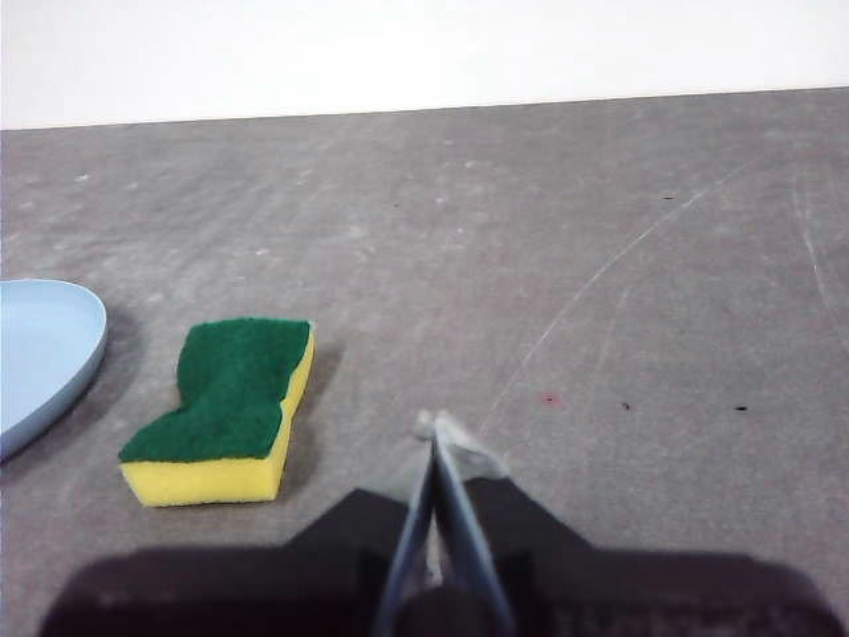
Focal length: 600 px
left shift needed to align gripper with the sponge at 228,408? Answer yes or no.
yes

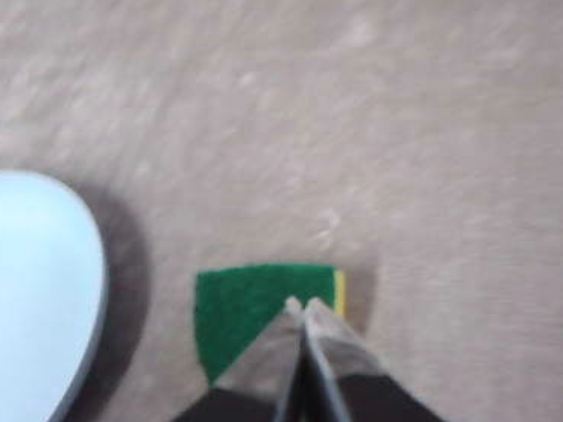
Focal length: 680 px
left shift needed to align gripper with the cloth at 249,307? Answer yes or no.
yes

